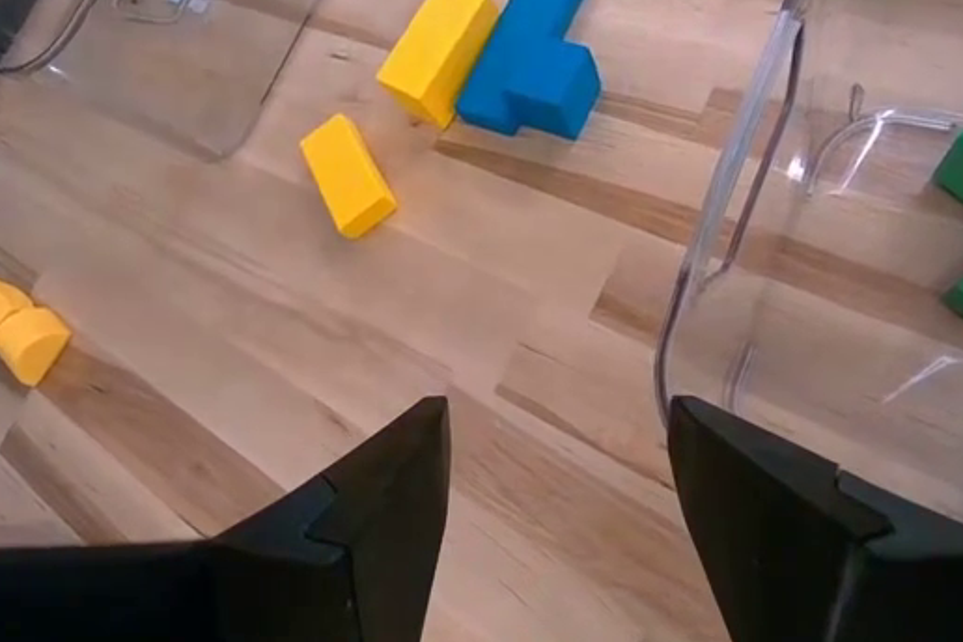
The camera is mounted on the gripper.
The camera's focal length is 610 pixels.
Input: Tell me if the gripper is on the right or left side of the yellow block located at x=426, y=69 as shown in the photo. Answer in JSON.
Output: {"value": "right"}
Input: where is the blue block located at x=555, y=88 relative to the yellow block located at x=426, y=69 in camera left/right, up/down, forward/back terms? (Unit: centimeters) Count left and down and forward as positive. Answer in JSON.
Output: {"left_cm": -5.8, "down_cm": 1.9, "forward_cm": -2.6}
